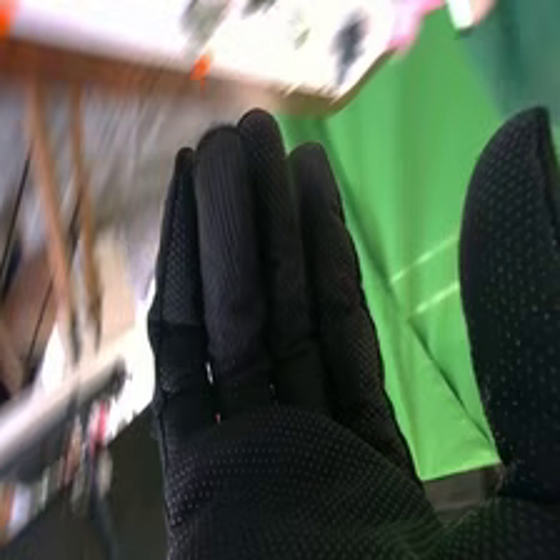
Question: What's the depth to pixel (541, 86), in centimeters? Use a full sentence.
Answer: Relative to the camera, pixel (541, 86) sits at a depth of 70.3 cm.

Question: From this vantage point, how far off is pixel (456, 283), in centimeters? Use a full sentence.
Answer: Pixel (456, 283) sits 124.9 cm from the camera.

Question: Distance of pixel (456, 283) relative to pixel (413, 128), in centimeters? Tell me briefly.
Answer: Straight-line distance, pixel (413, 128) to pixel (456, 283): 43.5 cm.

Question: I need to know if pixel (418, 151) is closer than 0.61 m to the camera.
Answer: No

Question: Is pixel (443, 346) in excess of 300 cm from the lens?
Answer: No

